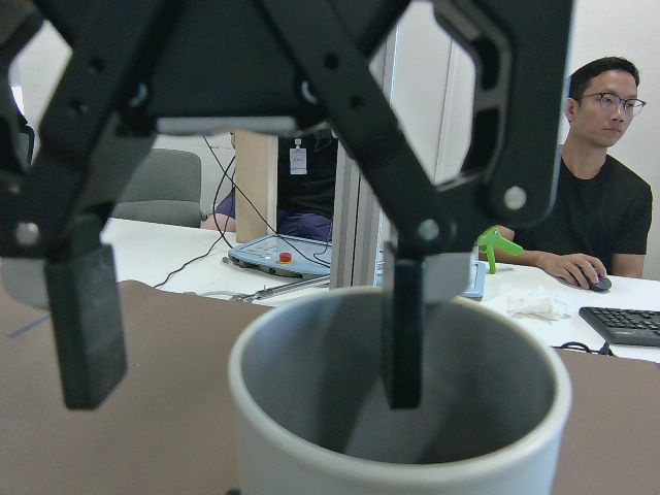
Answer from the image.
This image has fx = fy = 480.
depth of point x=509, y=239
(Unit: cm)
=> 148.8 centimetres
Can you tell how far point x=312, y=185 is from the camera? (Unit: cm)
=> 161.6 centimetres
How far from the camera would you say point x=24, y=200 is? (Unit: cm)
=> 9.5 centimetres
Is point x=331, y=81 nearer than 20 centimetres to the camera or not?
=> Yes
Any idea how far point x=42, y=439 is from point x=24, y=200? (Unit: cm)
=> 42.2 centimetres
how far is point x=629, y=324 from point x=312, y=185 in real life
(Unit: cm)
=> 100.9 centimetres
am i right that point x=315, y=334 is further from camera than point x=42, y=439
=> No
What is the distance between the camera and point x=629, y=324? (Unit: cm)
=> 92.4 centimetres
